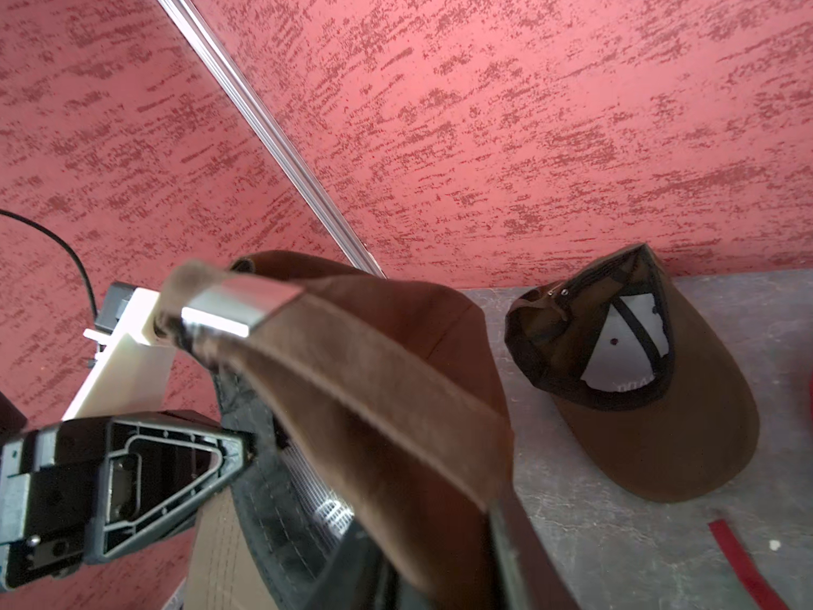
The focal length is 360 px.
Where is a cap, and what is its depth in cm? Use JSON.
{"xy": [612, 342], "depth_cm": 45.1}
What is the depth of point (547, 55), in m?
0.389
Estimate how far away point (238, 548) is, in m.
0.183
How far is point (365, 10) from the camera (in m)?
0.460
